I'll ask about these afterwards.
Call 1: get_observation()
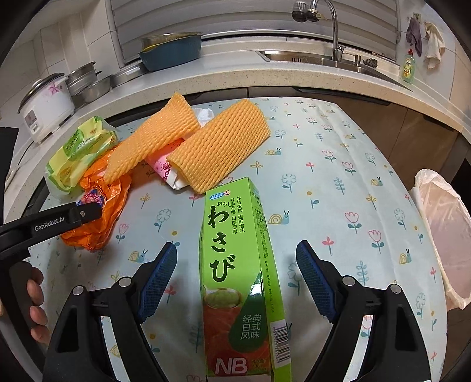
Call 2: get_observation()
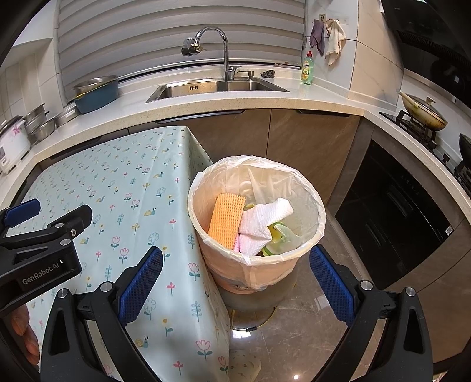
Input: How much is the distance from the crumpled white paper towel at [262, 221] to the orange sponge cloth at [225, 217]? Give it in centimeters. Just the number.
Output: 8.2
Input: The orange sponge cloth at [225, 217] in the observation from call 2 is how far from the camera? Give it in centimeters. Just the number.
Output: 38.0
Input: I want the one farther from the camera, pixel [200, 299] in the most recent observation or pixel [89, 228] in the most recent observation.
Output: pixel [89, 228] in the most recent observation
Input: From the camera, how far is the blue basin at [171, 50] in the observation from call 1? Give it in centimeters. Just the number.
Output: 47.9
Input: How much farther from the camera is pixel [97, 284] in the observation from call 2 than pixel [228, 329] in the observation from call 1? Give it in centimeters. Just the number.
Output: 9.0
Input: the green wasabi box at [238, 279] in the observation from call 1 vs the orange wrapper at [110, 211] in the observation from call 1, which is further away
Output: orange wrapper
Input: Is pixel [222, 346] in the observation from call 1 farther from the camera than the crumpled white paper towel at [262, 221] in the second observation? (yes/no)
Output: no
